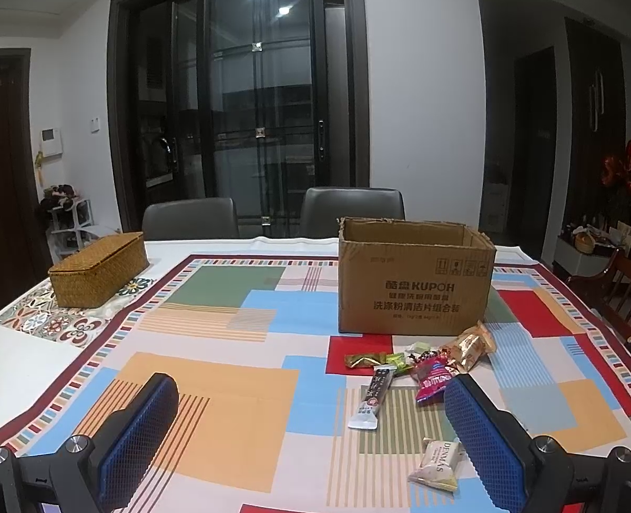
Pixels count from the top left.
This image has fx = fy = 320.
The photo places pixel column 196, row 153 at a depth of 180 centimetres.
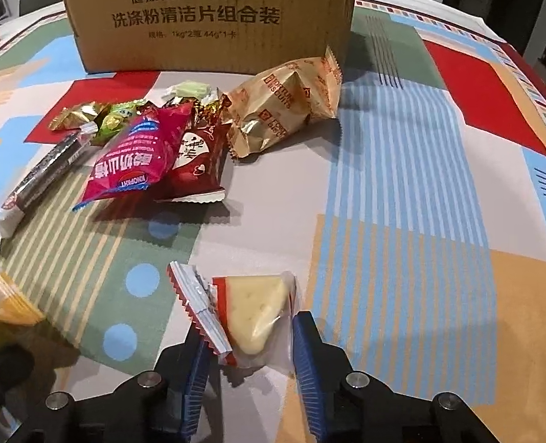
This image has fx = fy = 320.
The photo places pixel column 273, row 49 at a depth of 20 centimetres.
